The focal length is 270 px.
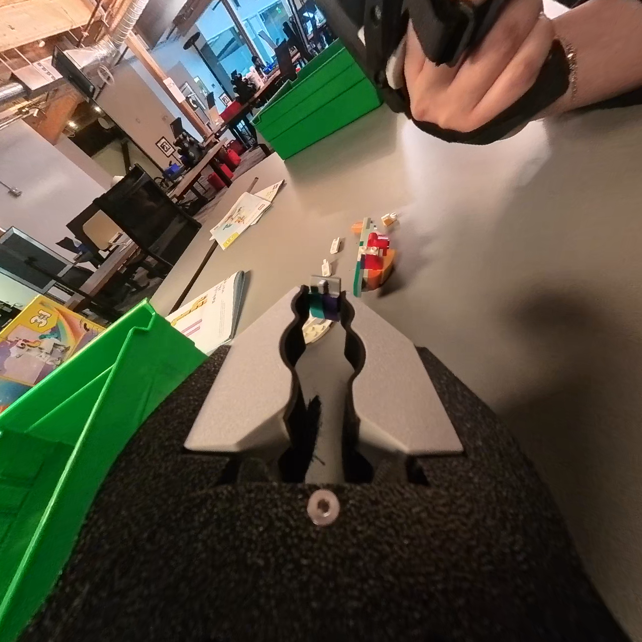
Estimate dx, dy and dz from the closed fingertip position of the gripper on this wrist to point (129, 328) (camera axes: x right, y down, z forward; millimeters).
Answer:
(-152, 21, 61)

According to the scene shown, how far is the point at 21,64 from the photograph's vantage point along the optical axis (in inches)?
165.38

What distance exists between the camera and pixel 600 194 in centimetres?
16.5

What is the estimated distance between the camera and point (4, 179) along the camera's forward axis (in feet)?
16.393

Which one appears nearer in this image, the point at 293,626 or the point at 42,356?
the point at 293,626

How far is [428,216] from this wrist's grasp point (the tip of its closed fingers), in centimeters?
15.3

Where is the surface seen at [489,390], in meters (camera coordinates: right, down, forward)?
(0.086, 0.035, 0.137)

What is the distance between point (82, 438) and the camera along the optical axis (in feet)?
0.403

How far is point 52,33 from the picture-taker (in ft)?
14.192

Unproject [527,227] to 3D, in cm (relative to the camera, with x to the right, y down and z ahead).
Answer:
(13.8, -6.3, 18.0)

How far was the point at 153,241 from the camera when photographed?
1962 mm

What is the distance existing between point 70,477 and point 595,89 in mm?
377

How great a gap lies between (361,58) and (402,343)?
25.1cm

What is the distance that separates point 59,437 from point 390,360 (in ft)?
1.154

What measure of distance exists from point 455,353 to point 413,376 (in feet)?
0.295

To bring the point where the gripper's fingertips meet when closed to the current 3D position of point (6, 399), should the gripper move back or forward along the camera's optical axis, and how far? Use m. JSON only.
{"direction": "forward", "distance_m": 0.161}

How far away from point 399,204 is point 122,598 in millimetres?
308

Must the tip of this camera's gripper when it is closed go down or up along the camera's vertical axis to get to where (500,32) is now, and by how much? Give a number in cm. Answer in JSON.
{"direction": "up", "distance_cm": 13.4}

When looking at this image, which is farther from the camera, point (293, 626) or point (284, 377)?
point (284, 377)

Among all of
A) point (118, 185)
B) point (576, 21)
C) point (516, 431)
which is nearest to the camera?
point (516, 431)

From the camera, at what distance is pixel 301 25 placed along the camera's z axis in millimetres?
1502

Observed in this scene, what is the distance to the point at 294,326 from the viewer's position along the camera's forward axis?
0.104 m

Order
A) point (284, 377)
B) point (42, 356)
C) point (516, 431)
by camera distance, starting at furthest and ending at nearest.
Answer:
point (42, 356), point (516, 431), point (284, 377)

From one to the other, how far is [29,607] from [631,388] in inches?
9.12

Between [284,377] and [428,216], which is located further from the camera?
[428,216]

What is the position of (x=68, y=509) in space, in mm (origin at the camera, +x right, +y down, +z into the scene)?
(-100, 75, 107)

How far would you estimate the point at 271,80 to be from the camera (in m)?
3.864
